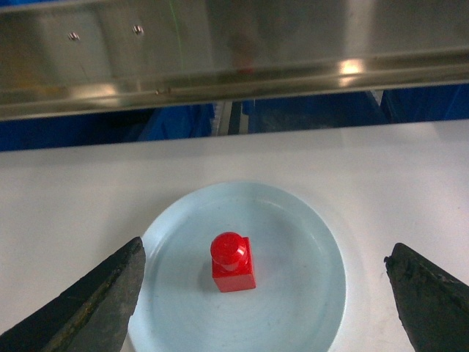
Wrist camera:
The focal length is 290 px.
Question: Tell me how wide the red block is. Report lengths in metres. Number only.
Answer: 0.032

